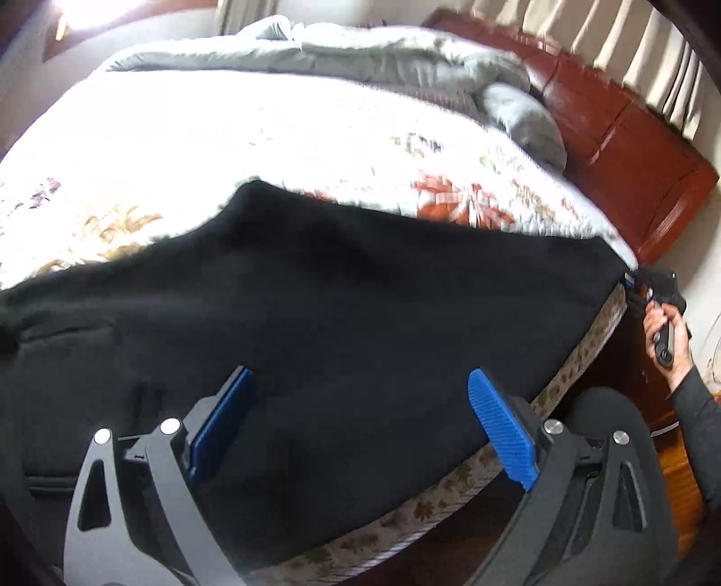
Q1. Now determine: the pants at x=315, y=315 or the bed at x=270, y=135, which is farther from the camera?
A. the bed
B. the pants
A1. A

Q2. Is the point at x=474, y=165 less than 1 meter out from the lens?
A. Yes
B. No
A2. A

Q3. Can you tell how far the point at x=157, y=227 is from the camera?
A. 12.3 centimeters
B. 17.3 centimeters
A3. B

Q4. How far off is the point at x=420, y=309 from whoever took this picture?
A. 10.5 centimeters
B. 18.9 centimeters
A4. B

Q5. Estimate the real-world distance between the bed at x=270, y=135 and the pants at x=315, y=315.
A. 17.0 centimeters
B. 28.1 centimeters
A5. B

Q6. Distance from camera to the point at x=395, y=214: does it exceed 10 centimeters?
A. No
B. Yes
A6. B

